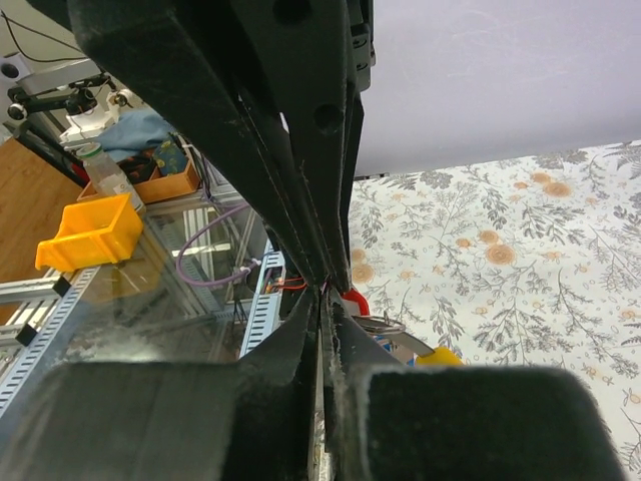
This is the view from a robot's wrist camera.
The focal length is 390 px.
Query: does the spot at pixel column 357, row 341 exceed 5.5 cm in distance from the camera
Result: yes
Query: I'm trying to figure out if the spot at pixel column 534, row 328 or the spot at pixel column 336, row 233 is closer to the camera. Which?
Result: the spot at pixel column 336, row 233
Query: If you measured straight from the spot at pixel column 5, row 185 to the spot at pixel column 357, row 341 with a ruler, what would you get (cm)?
Result: 240.8 cm
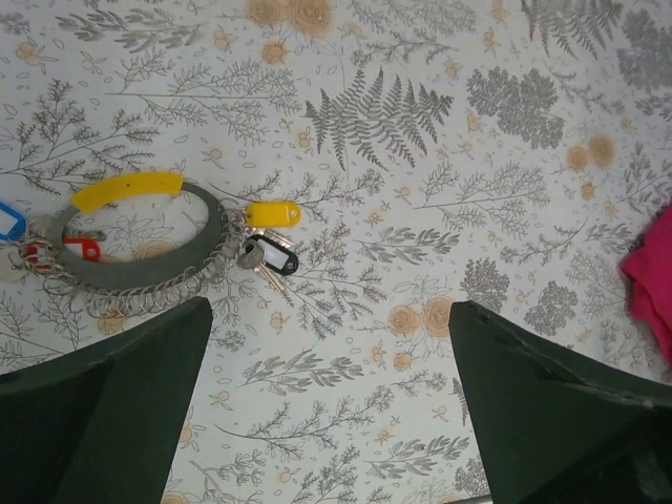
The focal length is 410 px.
Query: does the spot at pixel column 170, row 48 exceed 20 cm in distance from the camera
Result: yes
Query: I'm trying to figure out if the spot at pixel column 473, row 246 or the spot at pixel column 656, row 375 is closer to the camera. Which?
Result: the spot at pixel column 473, row 246
Query: If you measured straight from the spot at pixel column 587, row 155 to the spot at pixel column 300, row 313 with a ruler, what would you get (cm)?
Result: 37.8 cm
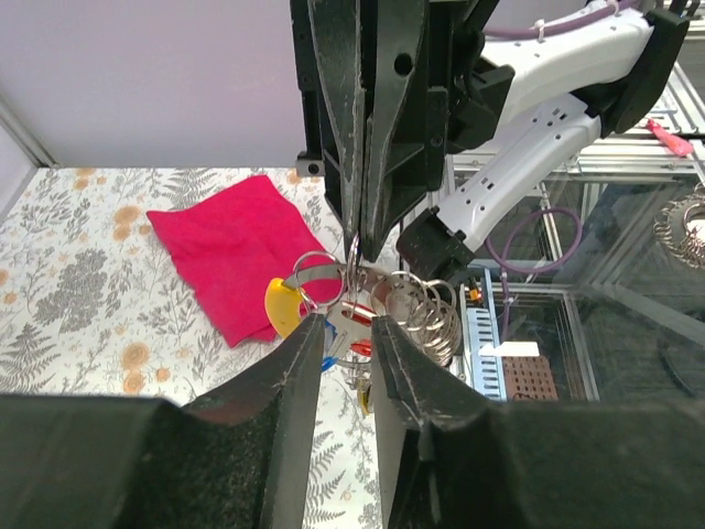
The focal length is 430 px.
Query: does the spot at pixel column 83, row 315 exceed 39 cm in distance from the camera
Result: yes
Query: I'm trying to figure out if the spot at pixel column 20, row 321 or the spot at pixel column 120, row 117 is closer to the camera. Which?
Result: the spot at pixel column 20, row 321
Query: If you measured straight from the spot at pixel column 83, row 315 to the spot at pixel column 20, row 321 with a ruler, what would you get (cm)?
Result: 9.5 cm
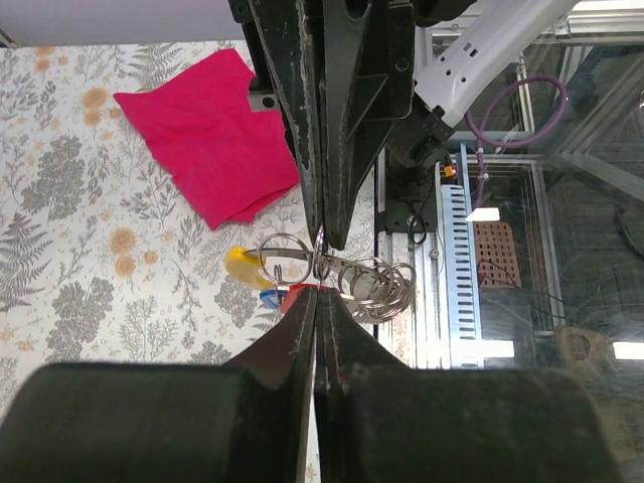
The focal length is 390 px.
Query: does the spot at pixel column 453, row 154 exceed 47 cm in distance from the camera
Result: yes
Query: I'm trying to figure out if the spot at pixel column 358, row 111 or the spot at pixel column 114, row 132 is closer to the camera. Which?
Result: the spot at pixel column 358, row 111
Query: If you measured straight from the spot at pixel column 114, row 132 to the spot at pixel column 453, row 154 with a ruler, what would you get (cm)?
Result: 54.5 cm
